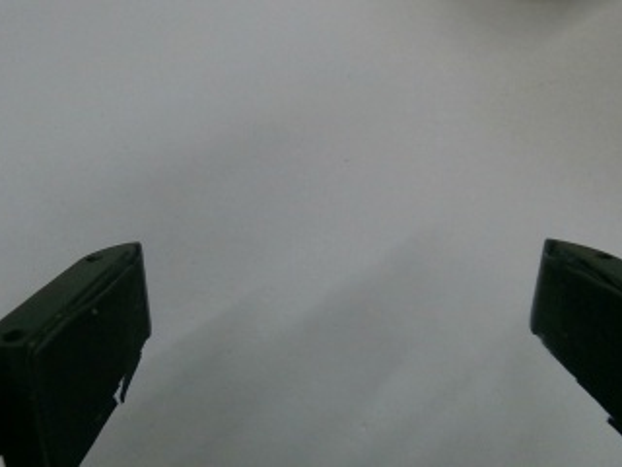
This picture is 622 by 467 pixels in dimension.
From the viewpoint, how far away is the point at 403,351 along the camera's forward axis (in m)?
0.127

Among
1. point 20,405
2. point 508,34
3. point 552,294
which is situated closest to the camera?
point 20,405

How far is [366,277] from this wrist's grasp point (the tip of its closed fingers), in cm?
2.8

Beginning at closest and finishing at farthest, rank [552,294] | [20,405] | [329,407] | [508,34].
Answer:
[20,405]
[552,294]
[329,407]
[508,34]

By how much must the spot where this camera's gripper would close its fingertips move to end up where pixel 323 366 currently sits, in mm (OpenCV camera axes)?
(-2, 31, 9)

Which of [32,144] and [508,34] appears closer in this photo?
[32,144]

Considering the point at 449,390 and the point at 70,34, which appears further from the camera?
the point at 70,34

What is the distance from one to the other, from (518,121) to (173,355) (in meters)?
0.162

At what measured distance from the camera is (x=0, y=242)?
13.3 cm

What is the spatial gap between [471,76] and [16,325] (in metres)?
0.195

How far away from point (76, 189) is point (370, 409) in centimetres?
12.2

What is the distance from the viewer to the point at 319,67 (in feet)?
0.615

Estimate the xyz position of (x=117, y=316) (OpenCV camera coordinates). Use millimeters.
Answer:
(-36, 15, 76)

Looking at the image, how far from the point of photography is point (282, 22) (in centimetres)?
20.2

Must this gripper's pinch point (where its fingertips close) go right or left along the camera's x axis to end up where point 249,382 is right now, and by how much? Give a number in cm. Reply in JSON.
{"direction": "left", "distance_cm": 2.3}

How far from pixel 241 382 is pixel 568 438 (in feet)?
0.302

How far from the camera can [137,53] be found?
18.3 centimetres

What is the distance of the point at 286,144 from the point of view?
0.164 m

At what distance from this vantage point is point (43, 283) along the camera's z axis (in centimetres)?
12.8

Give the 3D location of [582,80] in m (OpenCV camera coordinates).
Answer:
(0.124, -0.070, 0.197)

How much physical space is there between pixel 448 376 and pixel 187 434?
0.246ft

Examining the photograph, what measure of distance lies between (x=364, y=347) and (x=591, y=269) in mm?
66

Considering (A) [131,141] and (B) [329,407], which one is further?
(A) [131,141]

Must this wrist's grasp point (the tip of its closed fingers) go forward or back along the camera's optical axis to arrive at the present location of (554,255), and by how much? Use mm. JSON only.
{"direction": "back", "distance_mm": 30}

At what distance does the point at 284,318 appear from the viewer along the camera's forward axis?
12.9cm

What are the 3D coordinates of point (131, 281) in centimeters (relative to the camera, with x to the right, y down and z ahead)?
(-3.5, 0.9, 8.0)

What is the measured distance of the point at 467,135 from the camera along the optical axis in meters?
0.173
